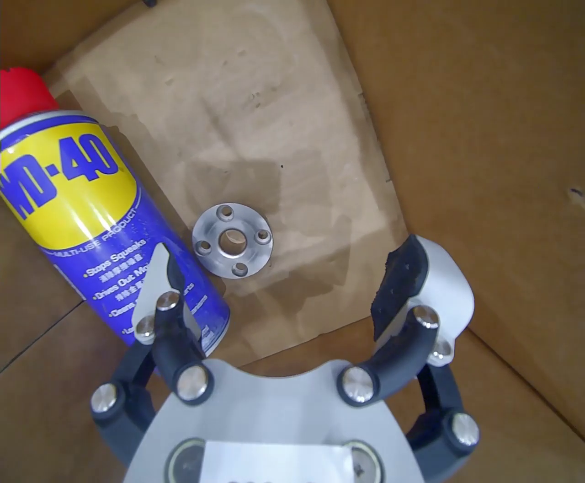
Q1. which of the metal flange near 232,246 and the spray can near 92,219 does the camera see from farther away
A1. metal flange

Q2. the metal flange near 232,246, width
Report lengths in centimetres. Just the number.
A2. 5.5

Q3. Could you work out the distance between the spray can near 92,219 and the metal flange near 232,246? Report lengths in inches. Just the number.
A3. 3.1

